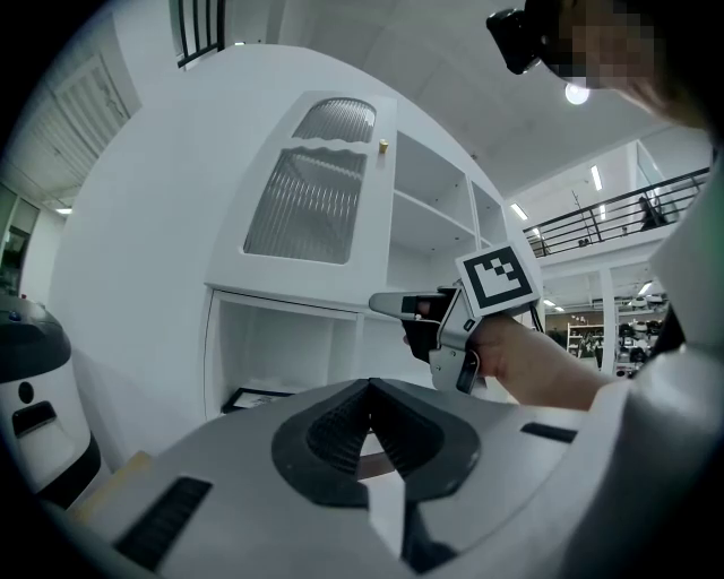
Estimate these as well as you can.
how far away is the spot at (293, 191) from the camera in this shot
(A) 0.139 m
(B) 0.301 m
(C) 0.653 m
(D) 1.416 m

B

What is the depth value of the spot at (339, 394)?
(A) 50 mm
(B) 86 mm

B

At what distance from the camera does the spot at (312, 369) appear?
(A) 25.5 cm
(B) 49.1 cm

B

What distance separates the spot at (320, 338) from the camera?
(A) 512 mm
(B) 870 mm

A

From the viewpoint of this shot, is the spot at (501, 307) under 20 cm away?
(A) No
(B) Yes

B

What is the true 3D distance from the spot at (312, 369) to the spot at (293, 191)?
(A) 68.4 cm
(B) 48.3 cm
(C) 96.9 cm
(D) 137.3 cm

B

